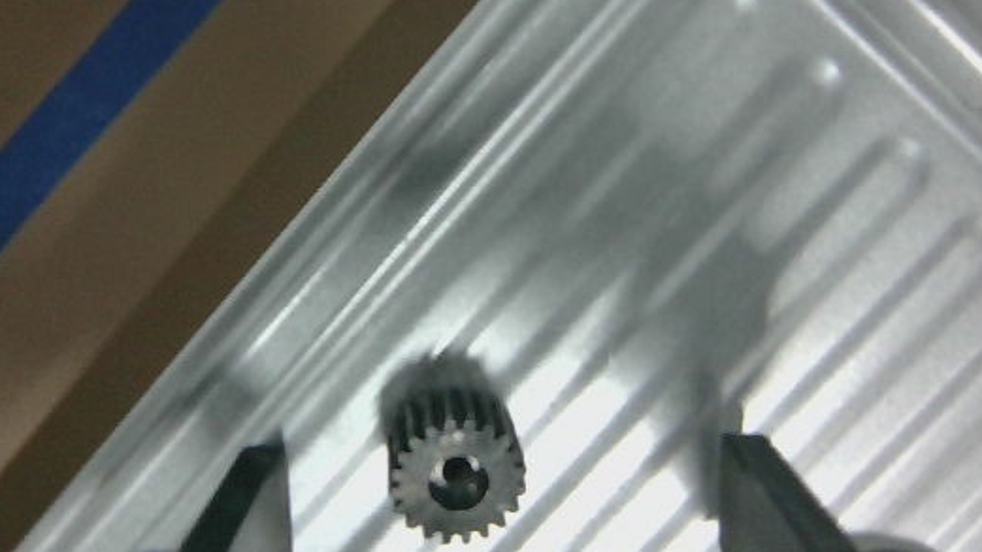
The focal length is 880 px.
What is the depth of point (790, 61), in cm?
13.8
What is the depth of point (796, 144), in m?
0.140
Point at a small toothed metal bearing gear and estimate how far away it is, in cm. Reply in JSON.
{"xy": [455, 447], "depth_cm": 13.2}
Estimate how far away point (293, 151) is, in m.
0.137
